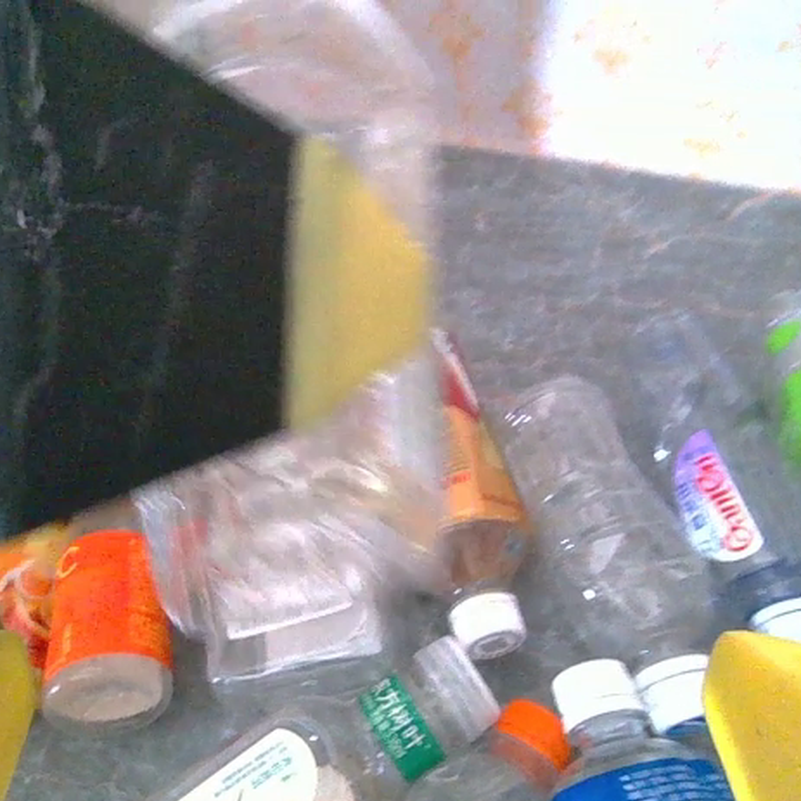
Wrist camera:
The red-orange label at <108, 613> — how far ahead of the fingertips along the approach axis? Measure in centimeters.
17.7 cm
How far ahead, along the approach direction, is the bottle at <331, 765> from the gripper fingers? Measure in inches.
4.1 in
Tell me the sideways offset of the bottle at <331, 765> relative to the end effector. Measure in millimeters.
left: 14 mm
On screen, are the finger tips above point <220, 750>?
yes
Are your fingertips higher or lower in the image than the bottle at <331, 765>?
higher
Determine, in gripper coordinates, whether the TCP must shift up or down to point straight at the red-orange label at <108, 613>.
down
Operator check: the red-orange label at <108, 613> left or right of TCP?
left
